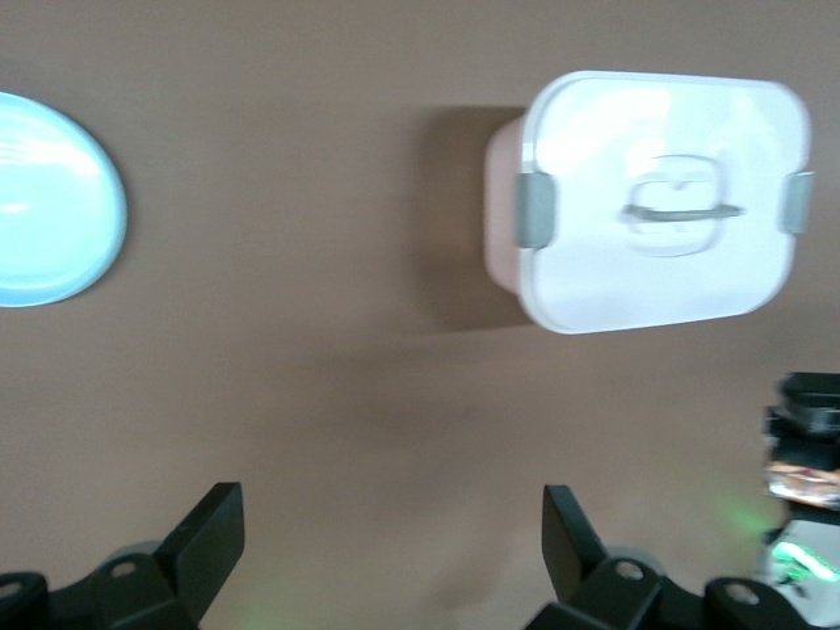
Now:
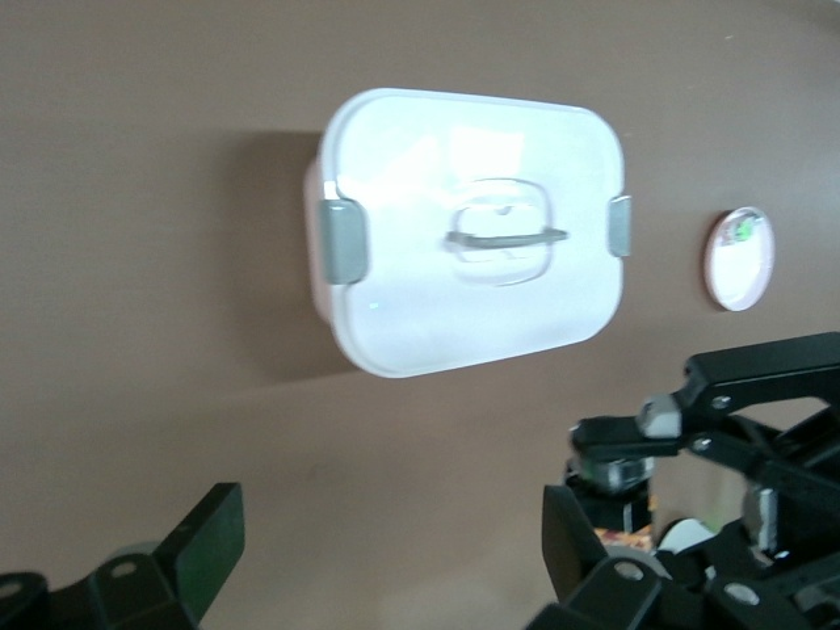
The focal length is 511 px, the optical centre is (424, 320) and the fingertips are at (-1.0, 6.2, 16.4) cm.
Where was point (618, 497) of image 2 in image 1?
[820, 440]
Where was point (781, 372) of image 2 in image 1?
out of view
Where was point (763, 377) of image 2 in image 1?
out of view
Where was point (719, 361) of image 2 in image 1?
out of view
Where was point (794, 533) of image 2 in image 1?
out of view
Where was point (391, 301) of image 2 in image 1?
[573, 265]
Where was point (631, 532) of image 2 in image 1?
[830, 470]
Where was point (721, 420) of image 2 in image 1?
out of view
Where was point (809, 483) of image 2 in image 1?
out of view
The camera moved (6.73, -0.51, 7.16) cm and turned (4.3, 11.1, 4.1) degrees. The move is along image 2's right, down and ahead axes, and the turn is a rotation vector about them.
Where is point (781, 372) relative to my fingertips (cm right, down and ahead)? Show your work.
Match in image 1: out of view, so can't triangulate
Depth ~ 17.8 cm
Right of the camera ~ 12.6 cm
Down from the camera ~ 1.8 cm
Offset = (right, down, depth) - fingertips = (12.6, 1.8, 17.8) - (-1.0, 6.2, 16.4) = (13.6, -4.4, 1.4) cm
Would the fingertips close on that exact spot? no
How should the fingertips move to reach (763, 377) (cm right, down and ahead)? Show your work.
Match in image 1: out of view, so can't triangulate
Depth ~ 17.9 cm
Right of the camera = (x - centre x) * depth / focal length = (763 - 424) * 17.9 / 511 = 11.9 cm
Down from the camera = (y - centre y) * depth / focal length = (377 - 320) * 17.9 / 511 = 2.0 cm
Offset = (right, down, depth) - fingertips = (11.9, 2.0, 17.9) - (-1.0, 6.2, 16.4) = (12.9, -4.2, 1.5) cm
Would the fingertips close on that exact spot? no
